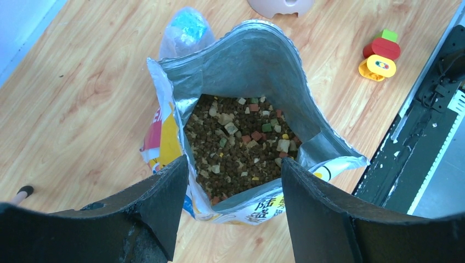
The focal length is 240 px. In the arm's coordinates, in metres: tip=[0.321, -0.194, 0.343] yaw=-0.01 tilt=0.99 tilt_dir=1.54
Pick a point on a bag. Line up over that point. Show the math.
Bag: pixel (252, 57)
Spot straight below the gripper: (229, 159)
Offset right in the picture ~ 0.024 m
Offset up in the picture ~ 0.119 m
Picture right, in the arm's axes = (cos(yaw), sin(yaw)) = (cos(-0.01), sin(-0.01)) = (1.000, -0.010)
Picture up, in the arm's axes = (-sin(yaw), cos(yaw)) = (0.010, 1.000)
Move = offset right * picture right + offset up * picture up = 0.024 * (1.000, -0.010) + 0.119 * (0.010, 1.000) = (0.025, 0.119) m
Target = tip + move = (0.321, -0.194) + (0.025, 0.119) = (0.346, -0.075) m
Length of the move = sqrt(0.025**2 + 0.119**2) = 0.122 m
Lined up already (within 0.02 m)? 0.122 >= 0.02, so no
